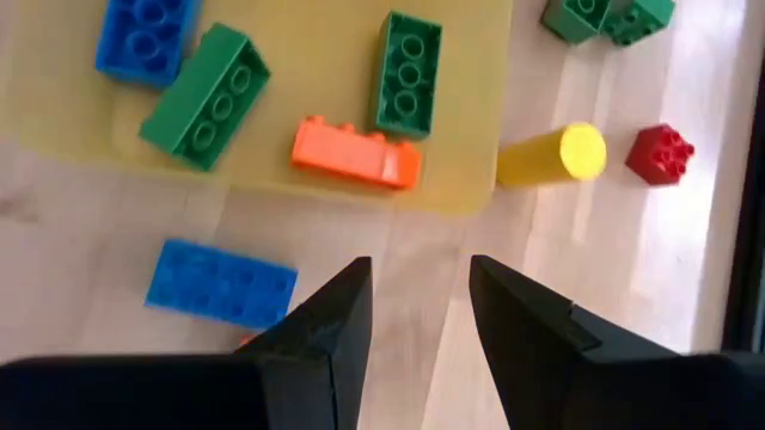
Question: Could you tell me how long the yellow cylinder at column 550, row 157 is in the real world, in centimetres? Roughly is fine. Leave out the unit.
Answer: 6

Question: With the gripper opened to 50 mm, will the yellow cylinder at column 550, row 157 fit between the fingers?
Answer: yes

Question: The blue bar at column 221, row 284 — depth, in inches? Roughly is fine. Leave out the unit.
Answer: 7

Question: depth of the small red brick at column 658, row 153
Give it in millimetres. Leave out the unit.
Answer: 265

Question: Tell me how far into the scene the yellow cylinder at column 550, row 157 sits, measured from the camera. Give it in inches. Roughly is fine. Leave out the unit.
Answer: 8

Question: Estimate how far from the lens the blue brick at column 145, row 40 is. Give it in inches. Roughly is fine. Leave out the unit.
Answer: 7

